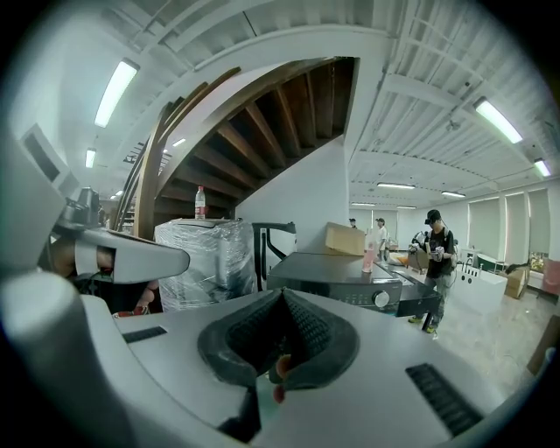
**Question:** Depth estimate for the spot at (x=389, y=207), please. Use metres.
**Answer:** 4.31

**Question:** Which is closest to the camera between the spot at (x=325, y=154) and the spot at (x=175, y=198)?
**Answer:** spot at (x=175, y=198)

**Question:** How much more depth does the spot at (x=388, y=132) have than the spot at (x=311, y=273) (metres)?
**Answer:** 0.96

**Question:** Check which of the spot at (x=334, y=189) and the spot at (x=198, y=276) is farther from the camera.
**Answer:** spot at (x=334, y=189)

